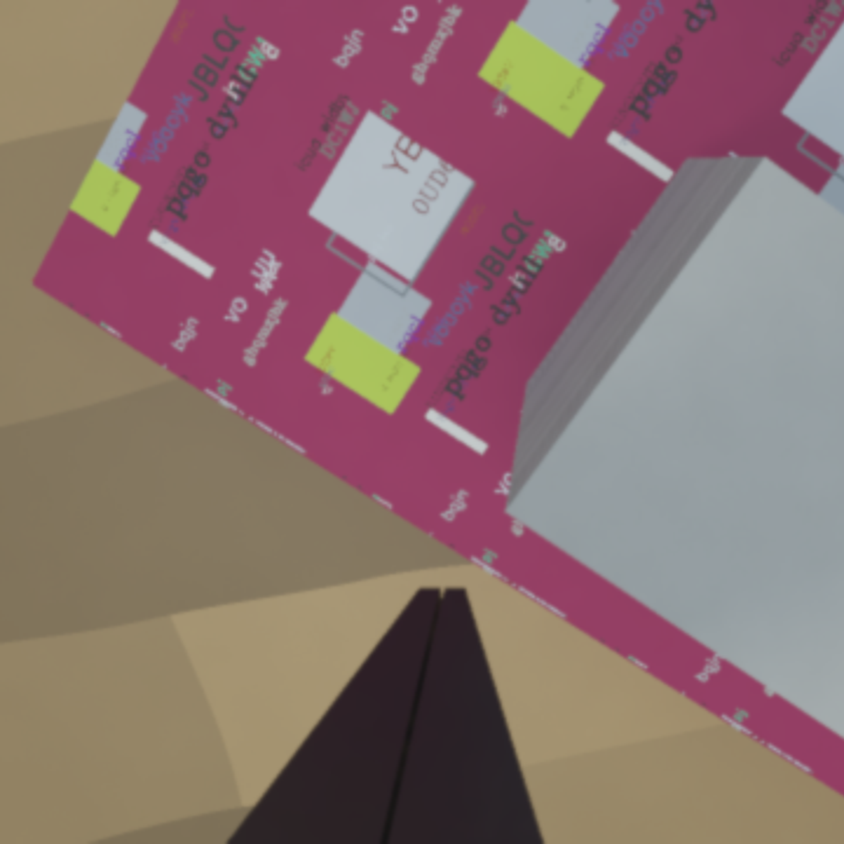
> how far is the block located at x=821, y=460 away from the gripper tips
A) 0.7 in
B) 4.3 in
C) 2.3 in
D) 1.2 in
C
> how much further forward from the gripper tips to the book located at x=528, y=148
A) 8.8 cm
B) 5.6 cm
B
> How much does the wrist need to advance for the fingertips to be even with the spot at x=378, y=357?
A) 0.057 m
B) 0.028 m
A
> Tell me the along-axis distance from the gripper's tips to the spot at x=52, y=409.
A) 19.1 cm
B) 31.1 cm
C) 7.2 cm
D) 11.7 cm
C
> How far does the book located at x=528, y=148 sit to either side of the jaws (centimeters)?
right 1.2 cm
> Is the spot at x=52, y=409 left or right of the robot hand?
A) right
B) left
B
